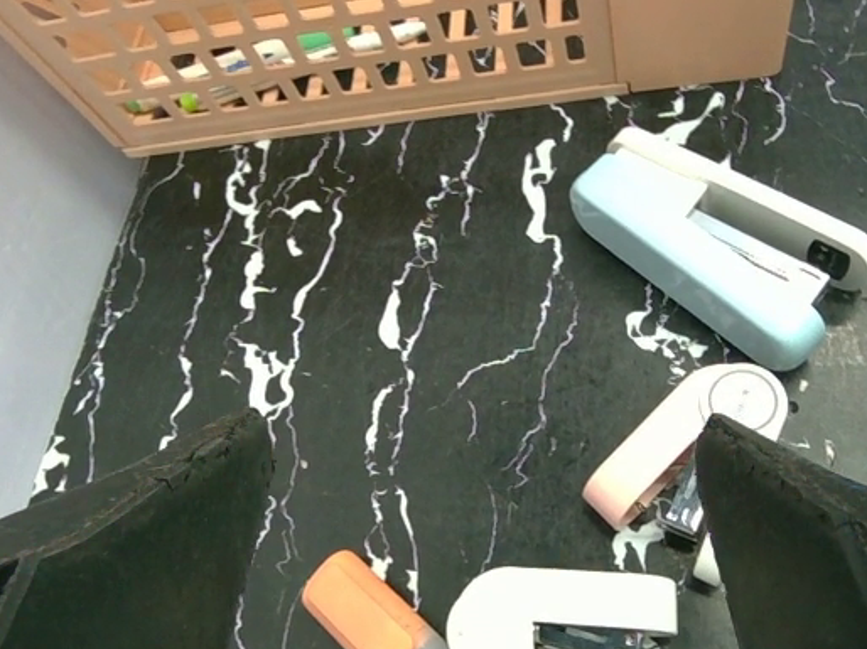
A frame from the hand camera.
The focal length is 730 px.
Prompt: If the image is revealed gradually from the bottom up, which of the blue stapler at x=719, y=241 or the orange-capped marker at x=398, y=646 appears last?
Response: the blue stapler

Prompt: Camera's view: is rightward or leftward the way to push the blue stapler at x=719, y=241 so it ends up touching the orange-capped marker at x=398, y=646?
Response: leftward

Prompt: After a quarter turn to the right, which edge would the white stapler at x=567, y=638 be closer to, the top or bottom?
Response: bottom

Prompt: Cropping away the upper part of the picture bit by bit, which of the orange-capped marker at x=398, y=646 or the pink stapler at x=677, y=444 is the last to remain?
Response: the orange-capped marker

Prompt: Does the left side of the frame lie nearer to the pink stapler at x=677, y=444 than the right side does?
Response: no

Prompt: If a pointer landed on the blue stapler at x=719, y=241 when it was meant for the white stapler at x=567, y=638, which direction would correct it, left or right?
Response: left

